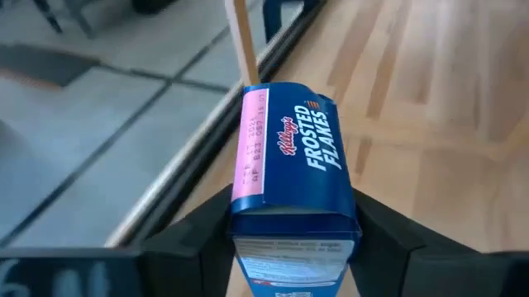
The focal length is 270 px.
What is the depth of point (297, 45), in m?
0.404
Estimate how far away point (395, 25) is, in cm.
40.4
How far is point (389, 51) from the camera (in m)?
0.361
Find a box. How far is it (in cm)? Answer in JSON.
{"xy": [294, 229], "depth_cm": 7.8}
